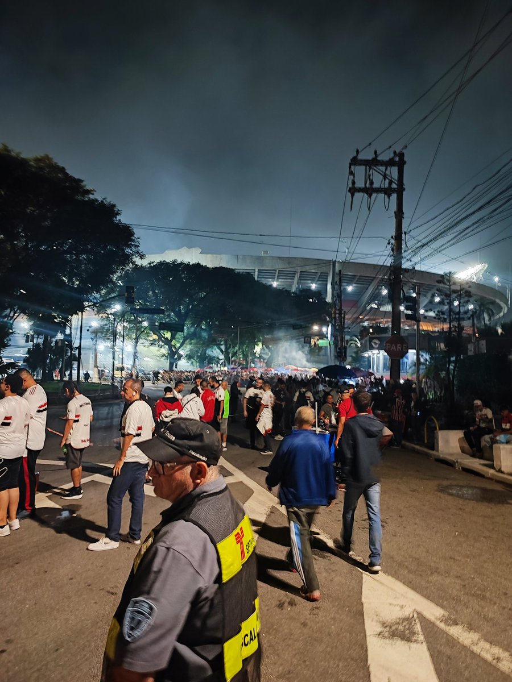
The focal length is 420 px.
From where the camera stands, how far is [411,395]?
16609 mm

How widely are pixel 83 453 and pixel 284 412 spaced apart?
22.4ft

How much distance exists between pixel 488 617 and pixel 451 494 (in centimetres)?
413

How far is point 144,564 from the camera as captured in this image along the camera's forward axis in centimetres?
138

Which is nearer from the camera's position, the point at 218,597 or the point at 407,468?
the point at 218,597

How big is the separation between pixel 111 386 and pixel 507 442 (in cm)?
3733

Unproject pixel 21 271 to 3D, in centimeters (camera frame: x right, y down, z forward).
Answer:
(-1217, -359, 2178)

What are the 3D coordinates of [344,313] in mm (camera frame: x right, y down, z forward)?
(8308, -2591, 39344)

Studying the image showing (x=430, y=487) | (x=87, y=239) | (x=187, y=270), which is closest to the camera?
(x=430, y=487)

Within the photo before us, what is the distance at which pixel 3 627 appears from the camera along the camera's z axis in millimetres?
3246

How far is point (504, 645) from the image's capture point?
321 cm

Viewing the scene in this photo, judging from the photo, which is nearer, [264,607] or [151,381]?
[264,607]

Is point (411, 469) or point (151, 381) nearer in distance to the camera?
point (411, 469)

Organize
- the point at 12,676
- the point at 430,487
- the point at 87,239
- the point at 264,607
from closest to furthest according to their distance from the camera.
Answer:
the point at 12,676 < the point at 264,607 < the point at 430,487 < the point at 87,239

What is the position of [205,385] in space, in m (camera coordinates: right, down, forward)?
(-1.43, 1.27, 11.91)

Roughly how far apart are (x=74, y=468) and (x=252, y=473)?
3.61m

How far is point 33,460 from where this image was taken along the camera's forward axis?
577 centimetres

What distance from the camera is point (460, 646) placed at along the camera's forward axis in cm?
319

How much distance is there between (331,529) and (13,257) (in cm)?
2183

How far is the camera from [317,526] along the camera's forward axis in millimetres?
5738

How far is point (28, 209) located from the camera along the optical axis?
21188 millimetres

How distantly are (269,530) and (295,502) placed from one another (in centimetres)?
179

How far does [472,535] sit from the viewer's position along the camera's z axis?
17.9 ft
